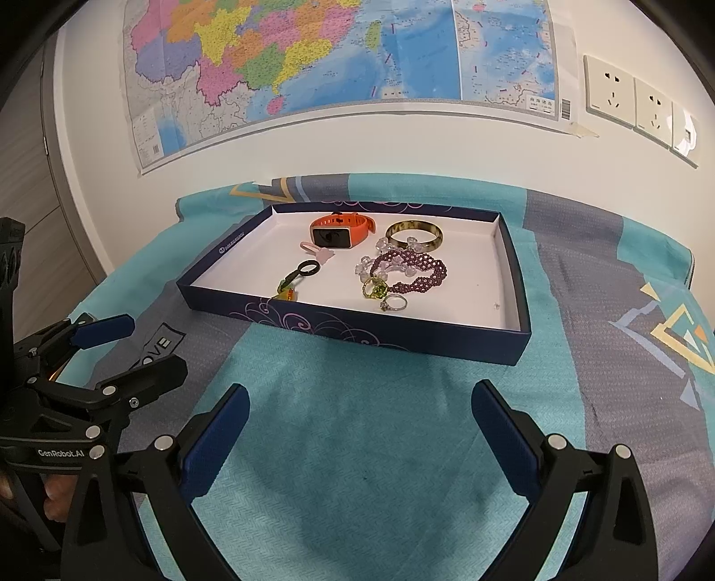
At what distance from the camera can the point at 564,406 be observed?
0.127m

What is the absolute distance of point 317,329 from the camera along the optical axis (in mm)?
193

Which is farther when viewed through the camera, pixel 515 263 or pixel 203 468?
pixel 515 263

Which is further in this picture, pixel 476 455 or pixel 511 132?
pixel 511 132

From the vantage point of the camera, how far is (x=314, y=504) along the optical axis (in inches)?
4.36

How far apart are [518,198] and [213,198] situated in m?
0.536

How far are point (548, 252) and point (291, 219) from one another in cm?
32.3

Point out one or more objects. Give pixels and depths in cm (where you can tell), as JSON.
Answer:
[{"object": "patterned cloth", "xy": [357, 424], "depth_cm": 14.4}, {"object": "purple bracelet", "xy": [414, 271]}]

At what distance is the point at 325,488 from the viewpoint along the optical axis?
0.384 ft

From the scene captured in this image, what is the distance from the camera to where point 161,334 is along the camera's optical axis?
0.218 metres

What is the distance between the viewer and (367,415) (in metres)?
0.148

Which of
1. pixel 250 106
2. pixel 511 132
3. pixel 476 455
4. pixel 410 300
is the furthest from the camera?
pixel 250 106

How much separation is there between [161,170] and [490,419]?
77.0 centimetres

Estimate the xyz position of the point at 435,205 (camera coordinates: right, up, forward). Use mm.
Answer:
(85, 116, 284)

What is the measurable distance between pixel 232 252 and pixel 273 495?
0.262 metres

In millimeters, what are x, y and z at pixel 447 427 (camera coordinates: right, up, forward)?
(48, -65, 136)

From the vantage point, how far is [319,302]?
0.225 m

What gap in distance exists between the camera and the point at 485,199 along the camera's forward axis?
31.6cm
